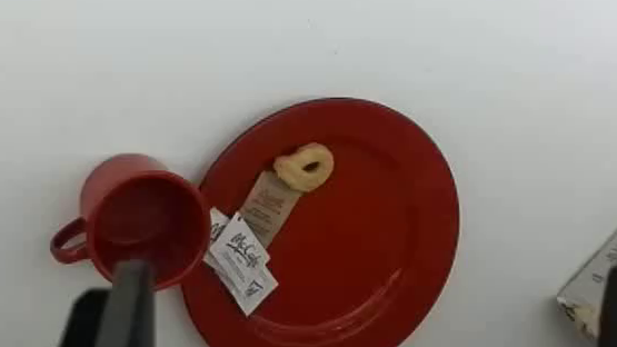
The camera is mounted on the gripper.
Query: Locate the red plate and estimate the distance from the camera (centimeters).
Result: (x=370, y=250), 73.5 centimeters
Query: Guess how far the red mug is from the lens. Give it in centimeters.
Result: About 64.7 centimeters
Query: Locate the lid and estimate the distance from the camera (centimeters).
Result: Not in frame
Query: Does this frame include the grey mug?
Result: No
